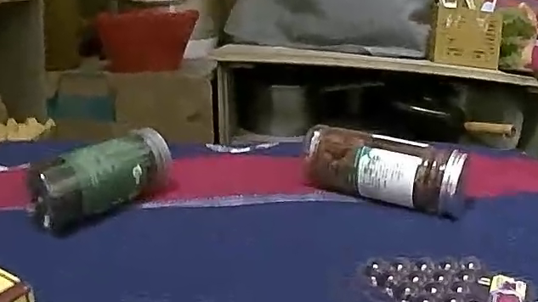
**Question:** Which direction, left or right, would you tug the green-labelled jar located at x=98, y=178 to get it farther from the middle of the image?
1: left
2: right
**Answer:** 1: left

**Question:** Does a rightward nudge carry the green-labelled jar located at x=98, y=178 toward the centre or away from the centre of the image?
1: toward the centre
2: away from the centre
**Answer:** 1: toward the centre

